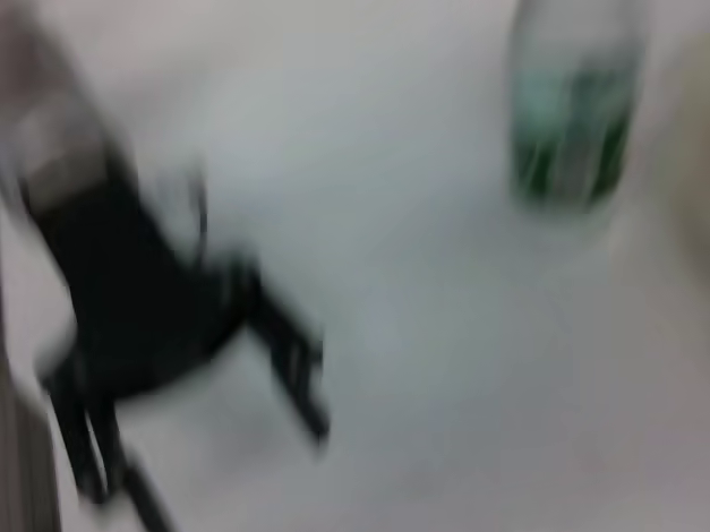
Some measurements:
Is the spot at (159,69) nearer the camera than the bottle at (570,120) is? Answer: No.
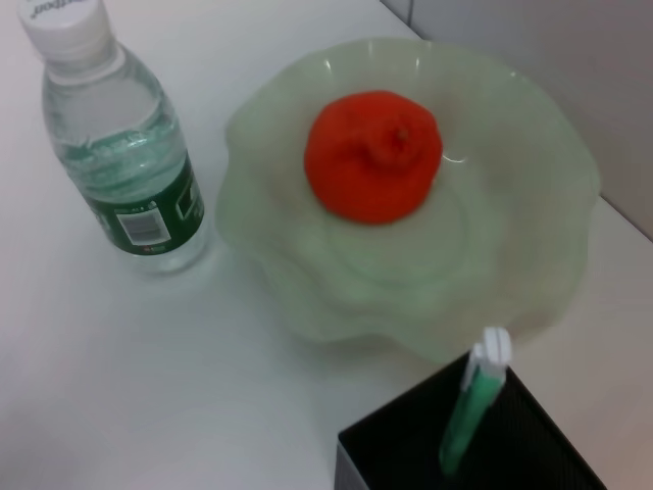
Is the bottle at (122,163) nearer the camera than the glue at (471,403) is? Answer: No.
